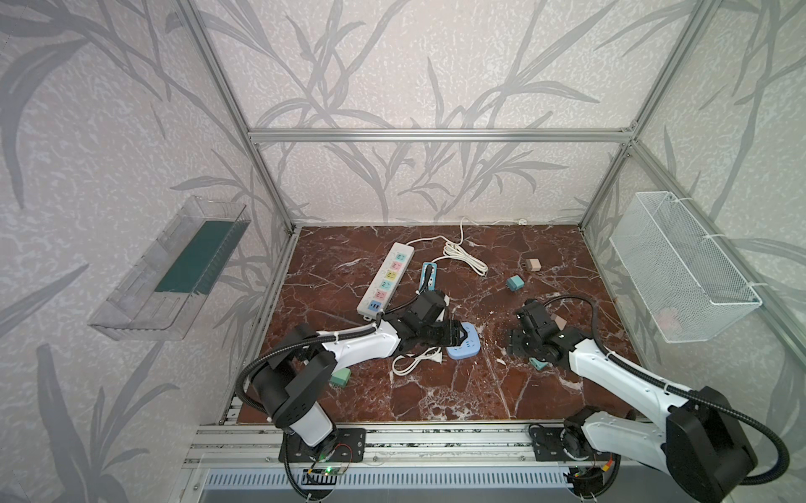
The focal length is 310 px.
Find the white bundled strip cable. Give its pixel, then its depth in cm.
(453, 250), 112.3 cm
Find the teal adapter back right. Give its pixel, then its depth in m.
(514, 283), 1.042 m
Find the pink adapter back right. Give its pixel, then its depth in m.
(532, 264), 1.090 m
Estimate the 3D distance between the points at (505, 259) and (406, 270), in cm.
36.8
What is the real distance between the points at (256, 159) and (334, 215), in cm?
34.3
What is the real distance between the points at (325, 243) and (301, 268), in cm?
13.8
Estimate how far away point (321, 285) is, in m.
1.071
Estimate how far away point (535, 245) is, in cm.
118.5
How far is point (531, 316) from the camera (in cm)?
68.8
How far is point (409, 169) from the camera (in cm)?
110.2
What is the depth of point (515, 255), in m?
1.162
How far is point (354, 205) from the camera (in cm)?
122.5
